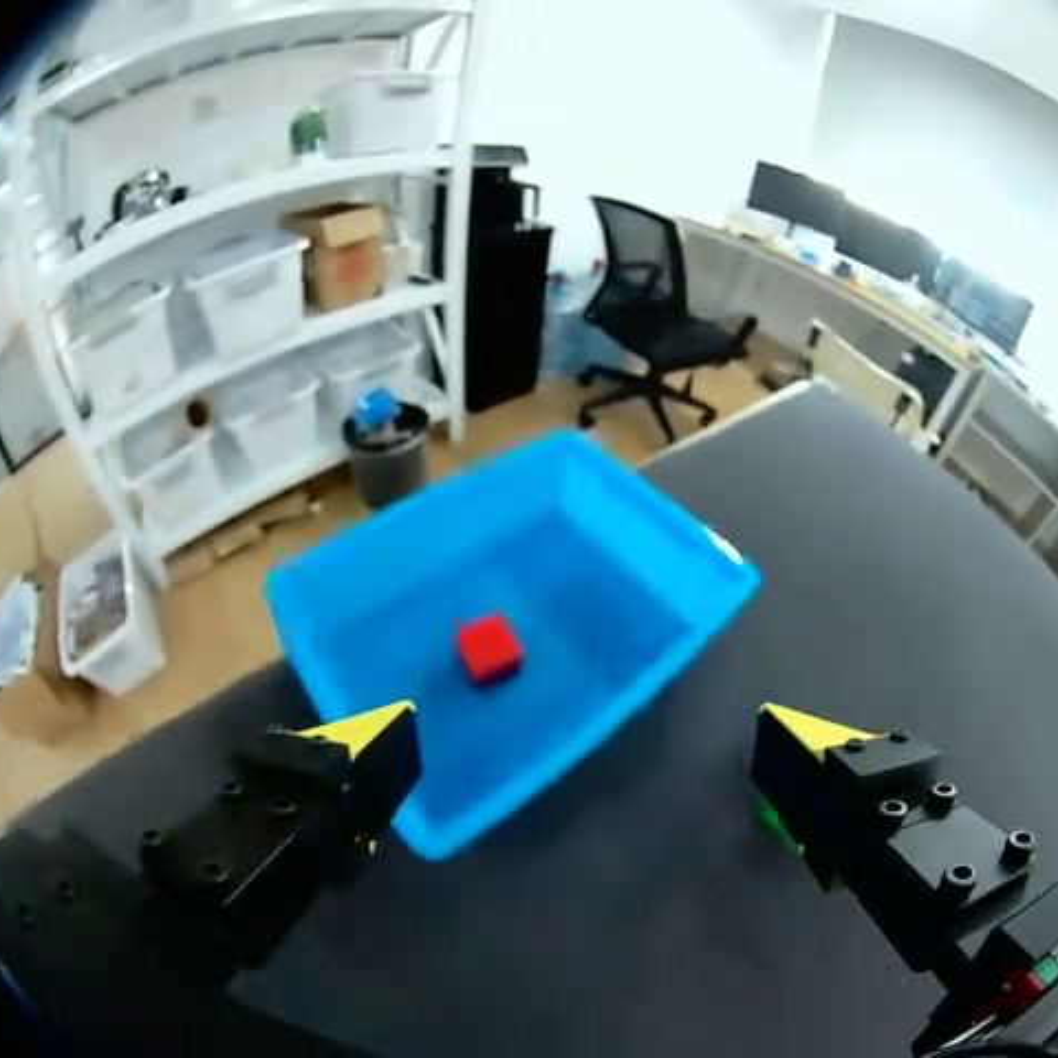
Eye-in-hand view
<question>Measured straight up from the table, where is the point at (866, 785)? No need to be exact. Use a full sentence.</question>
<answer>Measured up from the table, the point at (866, 785) is at 194 mm.</answer>
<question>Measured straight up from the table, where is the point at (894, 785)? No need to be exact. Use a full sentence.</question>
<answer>Relative to the table, the height of the point at (894, 785) is 193 mm.</answer>
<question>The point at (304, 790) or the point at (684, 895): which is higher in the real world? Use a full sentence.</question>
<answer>Of the point at (304, 790) and the point at (684, 895), the point at (304, 790) is higher.</answer>
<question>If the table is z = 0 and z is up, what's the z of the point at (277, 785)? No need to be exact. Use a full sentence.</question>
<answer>Measured up from the table, the point at (277, 785) is at 177 mm.</answer>
